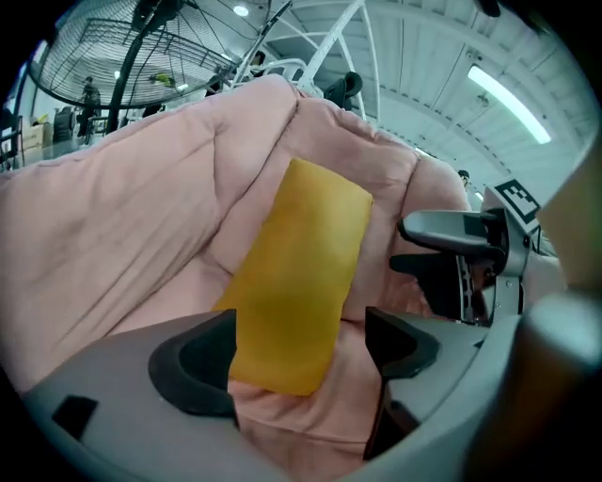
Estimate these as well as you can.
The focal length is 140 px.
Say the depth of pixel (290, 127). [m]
Around 0.294 metres.

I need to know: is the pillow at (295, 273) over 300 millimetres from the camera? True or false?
false

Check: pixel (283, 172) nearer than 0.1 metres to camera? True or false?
false

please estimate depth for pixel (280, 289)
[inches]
It's roughly 5.7 inches from the lens.

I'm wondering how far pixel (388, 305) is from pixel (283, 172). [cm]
Estimated: 34.1 centimetres.

